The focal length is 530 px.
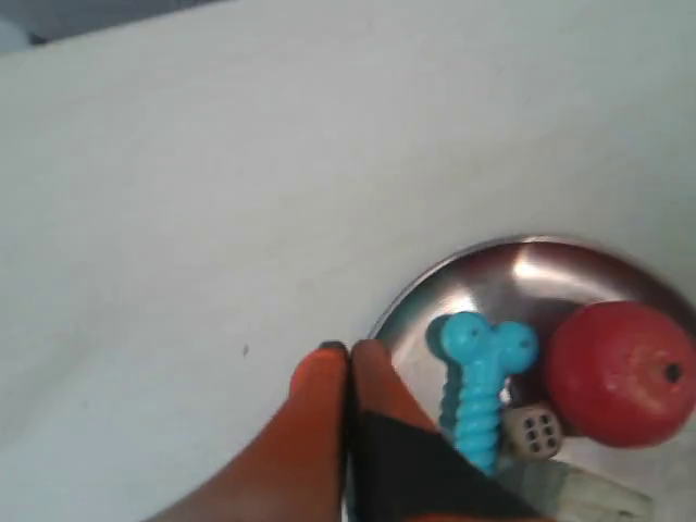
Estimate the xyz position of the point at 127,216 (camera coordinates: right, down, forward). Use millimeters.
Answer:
(-142, -13, 350)

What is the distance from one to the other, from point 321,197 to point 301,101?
0.073m

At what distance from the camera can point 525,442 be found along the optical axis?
0.302 m

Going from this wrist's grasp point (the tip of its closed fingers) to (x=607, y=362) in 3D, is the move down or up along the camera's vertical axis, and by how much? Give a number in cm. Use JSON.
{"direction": "down", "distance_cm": 3.3}

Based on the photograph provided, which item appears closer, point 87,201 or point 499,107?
point 87,201

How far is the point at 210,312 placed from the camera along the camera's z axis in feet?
1.106

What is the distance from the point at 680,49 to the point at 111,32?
425 mm

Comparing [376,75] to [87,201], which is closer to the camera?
[87,201]

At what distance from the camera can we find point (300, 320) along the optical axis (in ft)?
1.114

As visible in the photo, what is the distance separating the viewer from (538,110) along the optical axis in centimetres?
39.2

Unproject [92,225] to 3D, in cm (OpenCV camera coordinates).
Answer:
(-16.3, -0.7, 34.7)

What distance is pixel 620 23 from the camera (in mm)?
418

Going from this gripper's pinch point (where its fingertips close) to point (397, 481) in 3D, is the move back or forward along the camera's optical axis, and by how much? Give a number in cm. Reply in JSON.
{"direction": "back", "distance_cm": 5.3}

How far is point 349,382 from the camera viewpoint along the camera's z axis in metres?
0.098

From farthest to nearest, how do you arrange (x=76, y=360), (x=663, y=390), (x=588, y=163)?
(x=588, y=163), (x=76, y=360), (x=663, y=390)

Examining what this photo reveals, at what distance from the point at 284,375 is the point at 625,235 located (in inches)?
9.78

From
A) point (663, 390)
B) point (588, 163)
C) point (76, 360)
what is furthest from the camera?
point (588, 163)

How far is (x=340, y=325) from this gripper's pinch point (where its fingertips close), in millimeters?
222

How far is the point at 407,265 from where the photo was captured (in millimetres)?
354

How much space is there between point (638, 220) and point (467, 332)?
15.7 cm

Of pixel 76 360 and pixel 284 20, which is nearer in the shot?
pixel 76 360

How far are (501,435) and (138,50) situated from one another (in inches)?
13.80

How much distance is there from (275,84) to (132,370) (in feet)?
0.699

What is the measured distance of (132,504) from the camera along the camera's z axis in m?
0.304

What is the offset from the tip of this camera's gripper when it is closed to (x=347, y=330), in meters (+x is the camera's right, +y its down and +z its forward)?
(-0.001, 0.027, 0.220)

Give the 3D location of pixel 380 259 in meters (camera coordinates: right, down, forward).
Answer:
(0.022, 0.015, 0.354)

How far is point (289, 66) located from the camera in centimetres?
38.8
